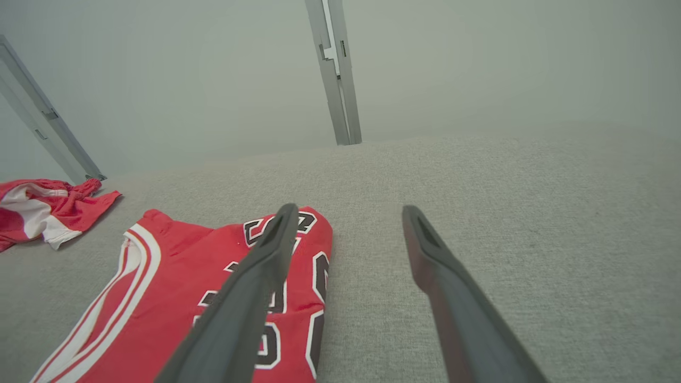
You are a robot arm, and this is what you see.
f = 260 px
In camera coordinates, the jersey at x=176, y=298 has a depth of 19.7 cm.
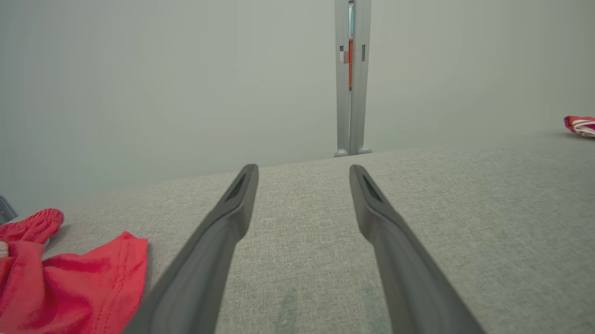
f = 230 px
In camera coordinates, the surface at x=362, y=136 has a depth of 62.3 cm.
